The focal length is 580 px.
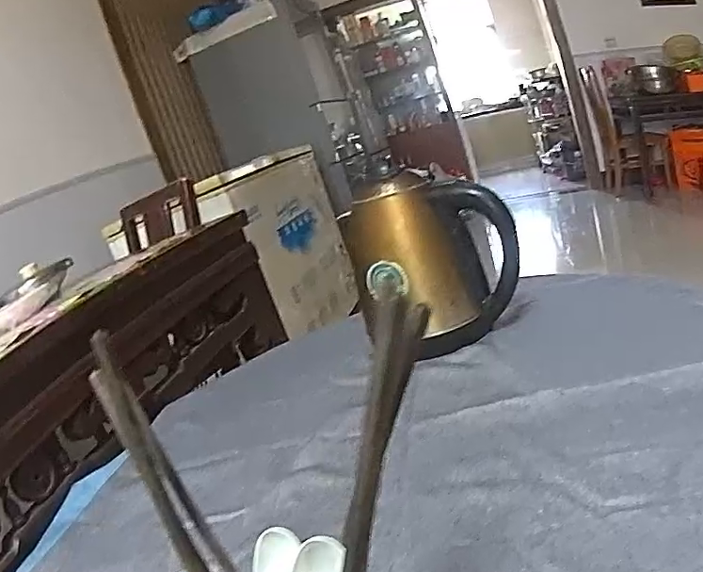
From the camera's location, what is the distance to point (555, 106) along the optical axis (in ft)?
15.02

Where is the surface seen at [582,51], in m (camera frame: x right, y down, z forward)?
(1.745, -2.010, 4.150)

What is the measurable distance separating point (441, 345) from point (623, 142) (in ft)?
13.59

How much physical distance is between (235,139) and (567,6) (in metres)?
2.85

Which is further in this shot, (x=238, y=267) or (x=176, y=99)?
(x=176, y=99)

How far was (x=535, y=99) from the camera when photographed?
462.5 centimetres

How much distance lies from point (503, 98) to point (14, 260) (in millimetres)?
4110

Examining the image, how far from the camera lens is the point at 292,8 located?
3041 mm

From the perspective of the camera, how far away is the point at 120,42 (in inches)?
103.92

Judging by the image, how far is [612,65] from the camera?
4.05 meters

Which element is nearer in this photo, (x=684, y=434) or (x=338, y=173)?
(x=684, y=434)

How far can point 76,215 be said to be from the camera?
6.966 ft

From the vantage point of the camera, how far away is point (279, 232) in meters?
2.29

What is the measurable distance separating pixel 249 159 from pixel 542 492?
10.131 ft

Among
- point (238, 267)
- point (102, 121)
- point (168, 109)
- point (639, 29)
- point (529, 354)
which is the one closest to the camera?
point (529, 354)

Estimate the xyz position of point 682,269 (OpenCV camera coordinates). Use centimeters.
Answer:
(146.4, -16.8, 231.8)

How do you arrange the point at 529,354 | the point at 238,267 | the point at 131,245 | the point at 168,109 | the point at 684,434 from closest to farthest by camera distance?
the point at 684,434, the point at 529,354, the point at 238,267, the point at 131,245, the point at 168,109

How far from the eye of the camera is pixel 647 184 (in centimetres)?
380.3

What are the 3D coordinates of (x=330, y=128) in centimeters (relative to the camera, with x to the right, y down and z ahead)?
(-12.0, -90.0, 319.2)

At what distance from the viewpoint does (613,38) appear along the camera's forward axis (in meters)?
4.03

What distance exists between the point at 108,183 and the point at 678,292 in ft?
7.50

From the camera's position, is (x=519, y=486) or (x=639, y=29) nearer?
(x=519, y=486)

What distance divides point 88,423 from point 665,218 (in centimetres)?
336.2
